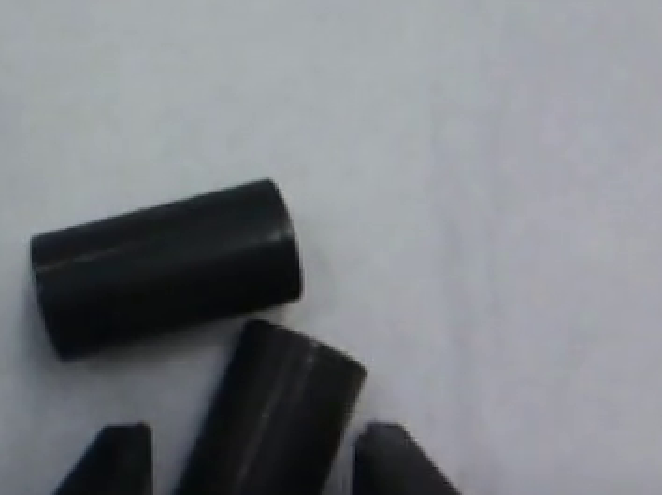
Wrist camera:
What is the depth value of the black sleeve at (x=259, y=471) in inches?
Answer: I'd say 4.7 inches.
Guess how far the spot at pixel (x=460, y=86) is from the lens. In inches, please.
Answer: Depth: 5.9 inches.
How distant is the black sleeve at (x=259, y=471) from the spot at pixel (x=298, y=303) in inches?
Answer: I'd say 1.2 inches.
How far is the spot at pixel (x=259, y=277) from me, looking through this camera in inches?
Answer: I'd say 4.9 inches.
